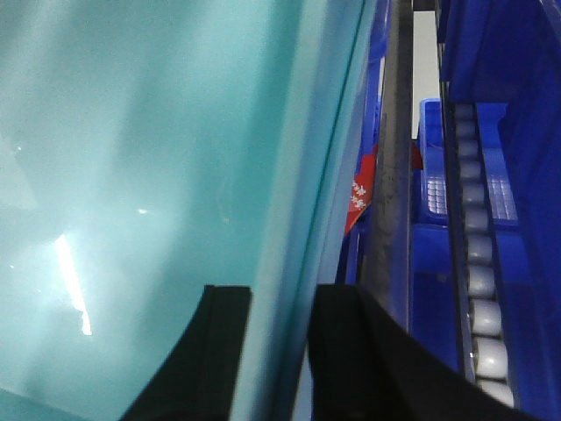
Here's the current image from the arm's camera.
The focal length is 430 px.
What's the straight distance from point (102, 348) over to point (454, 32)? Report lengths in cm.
47.1 centimetres
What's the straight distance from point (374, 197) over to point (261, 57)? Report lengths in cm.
22.9 centimetres
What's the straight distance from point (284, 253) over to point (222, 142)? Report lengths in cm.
11.0 centimetres
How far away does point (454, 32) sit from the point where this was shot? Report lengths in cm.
48.7 centimetres
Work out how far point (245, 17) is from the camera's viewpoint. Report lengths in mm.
236 millimetres
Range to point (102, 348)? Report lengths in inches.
8.0 inches
